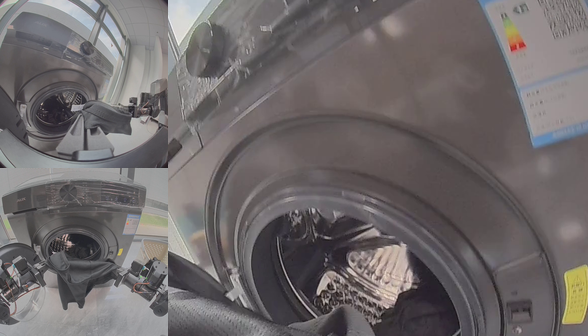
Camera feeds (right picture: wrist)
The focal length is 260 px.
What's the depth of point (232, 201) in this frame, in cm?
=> Approximately 29.6 centimeters.
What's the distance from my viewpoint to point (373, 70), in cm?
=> About 18.6 centimeters.
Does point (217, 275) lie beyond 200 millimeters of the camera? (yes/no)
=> yes
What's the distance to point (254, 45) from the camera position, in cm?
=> The camera is 20.3 centimeters from point (254, 45).
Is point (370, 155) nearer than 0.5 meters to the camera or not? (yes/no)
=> yes
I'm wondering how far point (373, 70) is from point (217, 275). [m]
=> Approximately 0.398 meters.
